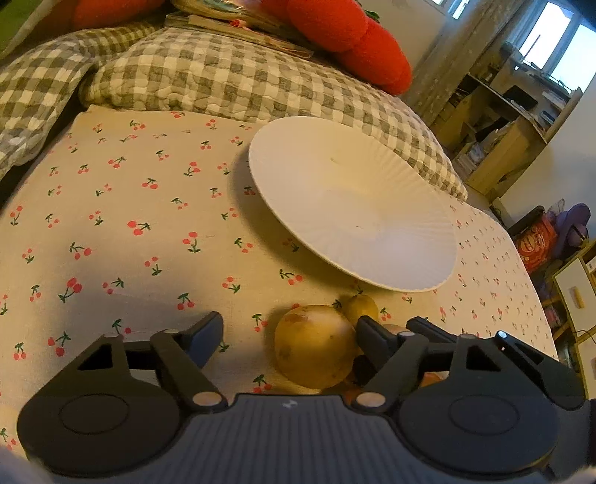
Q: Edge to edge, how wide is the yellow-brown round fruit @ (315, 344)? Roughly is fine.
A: 47 mm
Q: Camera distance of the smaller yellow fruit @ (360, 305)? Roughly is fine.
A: 183 mm
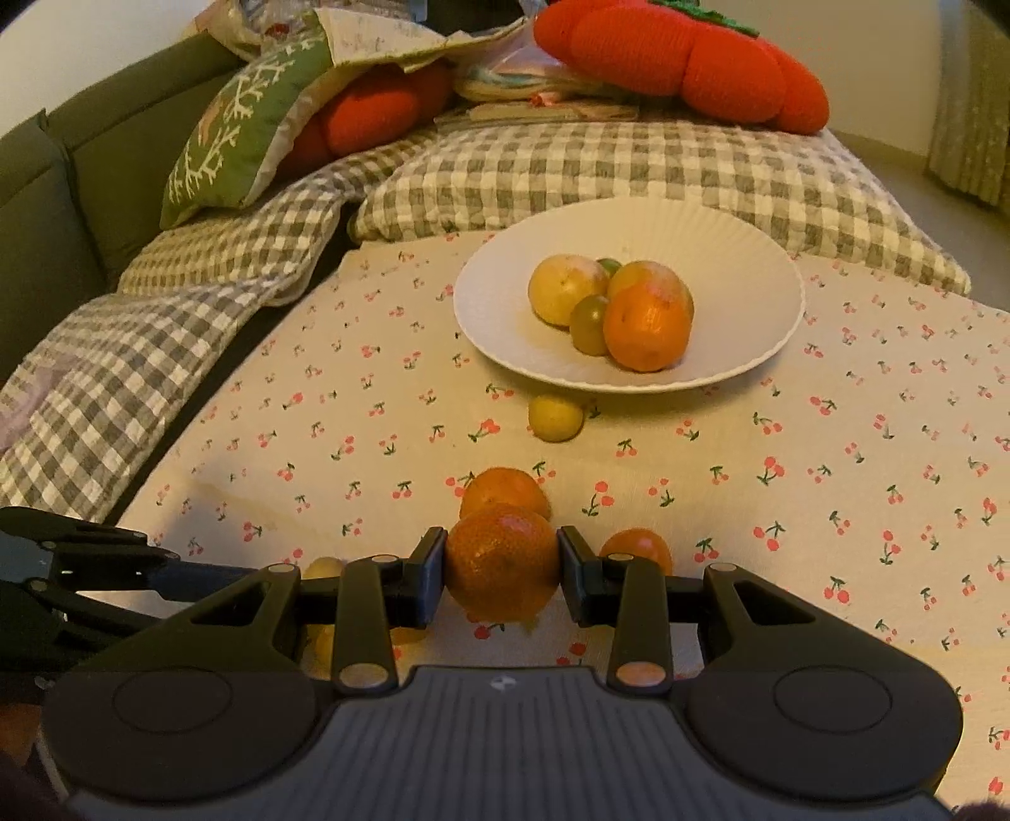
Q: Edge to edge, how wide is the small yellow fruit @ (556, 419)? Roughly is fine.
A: 29 mm
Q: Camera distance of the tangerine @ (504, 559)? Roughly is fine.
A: 121 mm
